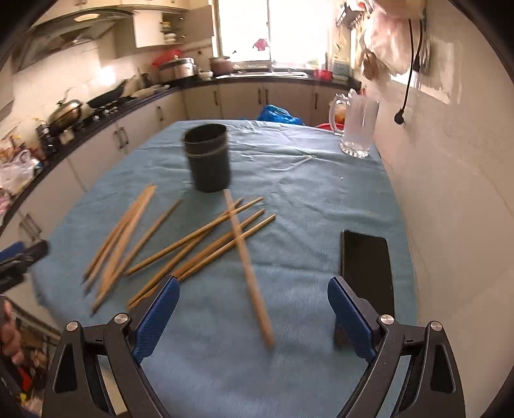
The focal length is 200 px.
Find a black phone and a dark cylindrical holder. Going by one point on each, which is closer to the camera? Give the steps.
Black phone: pixel (366, 260), depth ≈ 22.3 cm
Dark cylindrical holder: pixel (209, 158), depth ≈ 29.0 cm
Depths: 22.3 < 29.0
Closer: black phone
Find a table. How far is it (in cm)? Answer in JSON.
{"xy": [305, 193], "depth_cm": 33.0}
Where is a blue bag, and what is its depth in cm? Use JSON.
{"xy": [276, 114], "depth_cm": 86.8}
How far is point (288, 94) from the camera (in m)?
1.21
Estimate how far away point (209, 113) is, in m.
1.49
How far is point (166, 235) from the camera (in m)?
0.28
